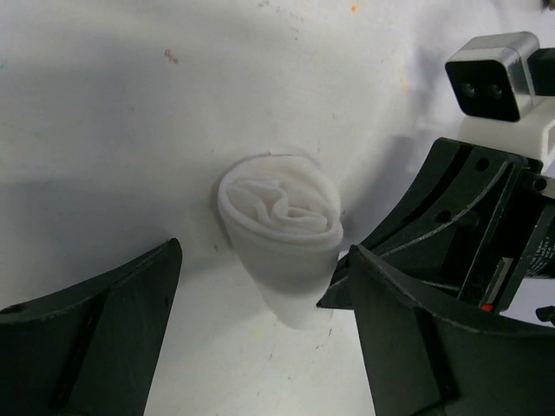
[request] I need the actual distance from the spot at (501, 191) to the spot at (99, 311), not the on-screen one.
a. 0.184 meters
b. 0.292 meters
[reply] a. 0.184 meters
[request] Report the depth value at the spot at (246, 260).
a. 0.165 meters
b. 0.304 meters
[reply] a. 0.165 meters
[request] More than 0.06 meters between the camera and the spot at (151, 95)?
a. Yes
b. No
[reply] a. Yes
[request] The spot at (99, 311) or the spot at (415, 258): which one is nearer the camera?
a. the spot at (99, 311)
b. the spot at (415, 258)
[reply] a. the spot at (99, 311)
